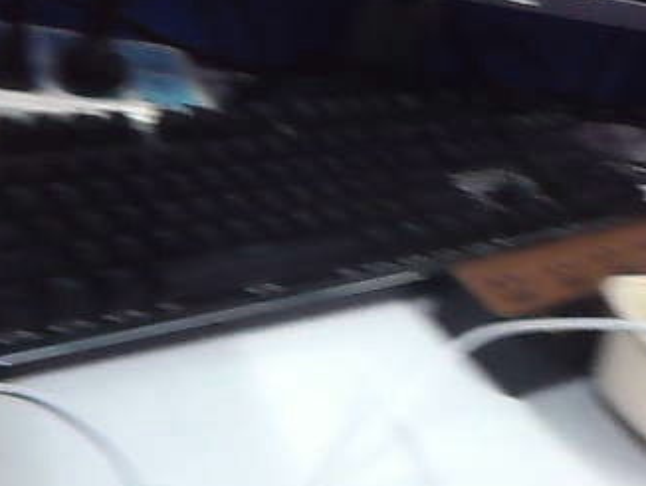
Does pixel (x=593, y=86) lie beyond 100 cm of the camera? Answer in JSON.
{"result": false}
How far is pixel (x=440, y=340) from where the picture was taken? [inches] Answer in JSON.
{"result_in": 18.4}
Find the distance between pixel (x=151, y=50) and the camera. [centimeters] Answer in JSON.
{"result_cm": 56.2}
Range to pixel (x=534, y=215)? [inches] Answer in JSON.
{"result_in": 20.9}
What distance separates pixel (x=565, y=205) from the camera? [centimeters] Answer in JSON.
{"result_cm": 55.1}
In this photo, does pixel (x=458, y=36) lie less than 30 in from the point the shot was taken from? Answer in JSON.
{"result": true}
